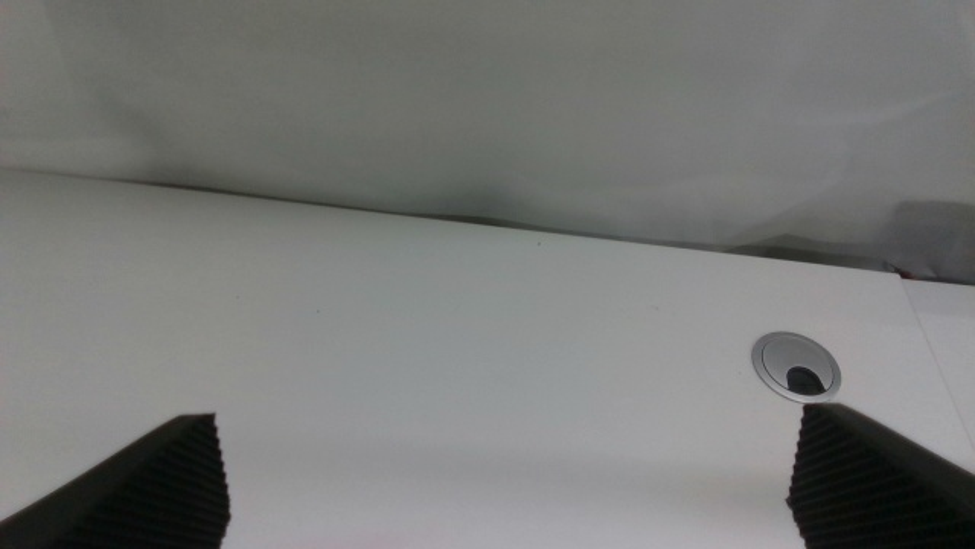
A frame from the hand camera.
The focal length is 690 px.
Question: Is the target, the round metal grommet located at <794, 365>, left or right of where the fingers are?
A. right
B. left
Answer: A. right

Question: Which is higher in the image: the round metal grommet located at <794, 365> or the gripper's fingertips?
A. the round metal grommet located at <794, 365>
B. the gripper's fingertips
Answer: A. the round metal grommet located at <794, 365>

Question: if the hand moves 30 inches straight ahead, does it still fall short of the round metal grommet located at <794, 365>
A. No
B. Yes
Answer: A. No

